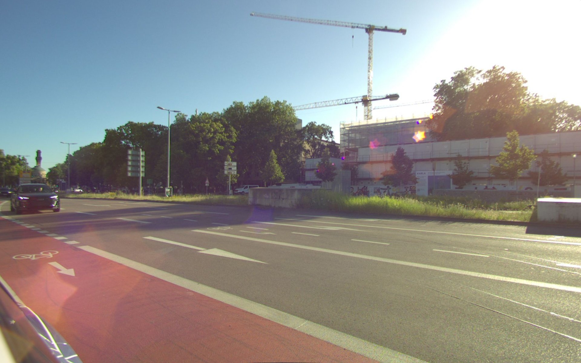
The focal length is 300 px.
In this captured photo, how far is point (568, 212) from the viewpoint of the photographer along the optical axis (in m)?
9.49

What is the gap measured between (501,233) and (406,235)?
8.79ft

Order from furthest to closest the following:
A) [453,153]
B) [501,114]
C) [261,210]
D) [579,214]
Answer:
[501,114] > [453,153] > [261,210] > [579,214]

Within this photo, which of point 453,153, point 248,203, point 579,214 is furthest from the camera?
point 453,153

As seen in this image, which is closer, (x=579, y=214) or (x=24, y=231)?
(x=579, y=214)

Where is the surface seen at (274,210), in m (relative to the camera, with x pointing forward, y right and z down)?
(16.54, -0.64, 1.63)

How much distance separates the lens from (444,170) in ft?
149

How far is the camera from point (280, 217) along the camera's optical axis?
13.3 m

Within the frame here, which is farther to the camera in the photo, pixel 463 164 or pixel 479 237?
pixel 463 164

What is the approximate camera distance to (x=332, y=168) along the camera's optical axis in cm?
3514

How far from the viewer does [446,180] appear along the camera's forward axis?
1716 inches

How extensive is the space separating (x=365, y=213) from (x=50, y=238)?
37.6ft

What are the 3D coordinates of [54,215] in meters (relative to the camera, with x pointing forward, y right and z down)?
(16.24, -12.44, 1.84)

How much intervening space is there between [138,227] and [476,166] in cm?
4557

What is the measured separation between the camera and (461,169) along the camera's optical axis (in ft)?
134

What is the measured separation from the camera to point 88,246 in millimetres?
7530

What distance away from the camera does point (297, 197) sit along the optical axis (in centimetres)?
1634

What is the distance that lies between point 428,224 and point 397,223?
1046mm

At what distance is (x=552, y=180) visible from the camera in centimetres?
3499

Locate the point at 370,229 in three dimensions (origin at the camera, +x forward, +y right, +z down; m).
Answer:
(9.65, 2.69, 1.51)

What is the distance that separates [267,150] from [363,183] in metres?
32.4

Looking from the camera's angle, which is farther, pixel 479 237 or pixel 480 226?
pixel 480 226

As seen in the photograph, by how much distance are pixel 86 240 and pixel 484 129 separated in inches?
2155
